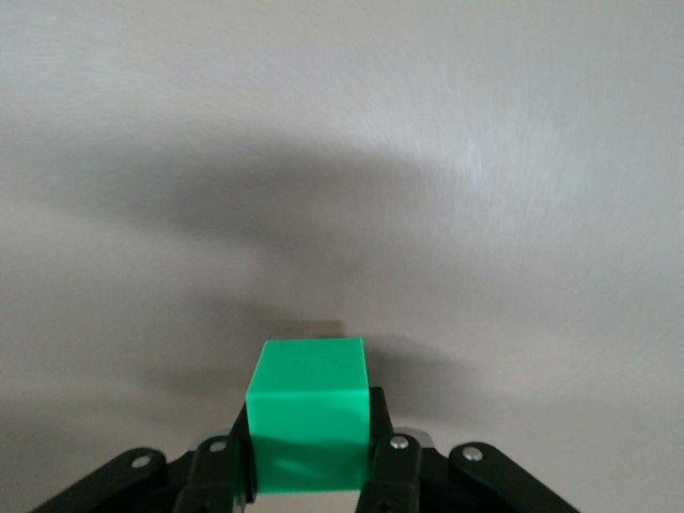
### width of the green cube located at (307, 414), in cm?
3.6 centimeters

